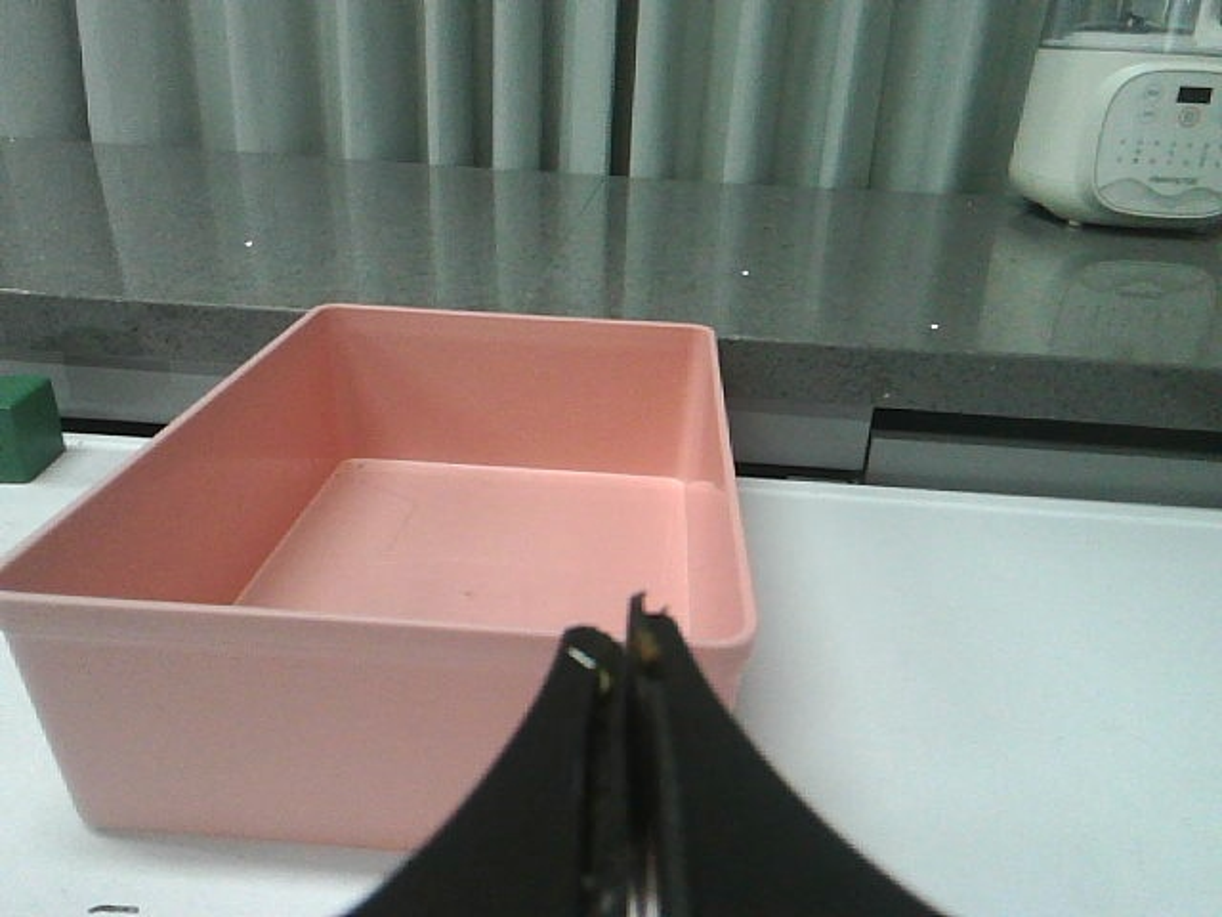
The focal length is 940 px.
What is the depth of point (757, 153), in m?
1.145
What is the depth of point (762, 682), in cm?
41.9
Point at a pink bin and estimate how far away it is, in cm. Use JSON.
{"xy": [287, 631], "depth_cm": 28.2}
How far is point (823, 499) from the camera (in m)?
0.581
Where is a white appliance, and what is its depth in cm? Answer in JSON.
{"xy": [1117, 144], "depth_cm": 86.3}
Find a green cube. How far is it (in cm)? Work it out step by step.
Location: (31, 440)
Endpoints: (32, 375), (32, 478)
Size in the image = 478 - 375 = 103 px
True size ≈ 6.3 cm
Distance = focal length · true size / size in the image = 940 · 6.3 / 103 = 57.5 cm
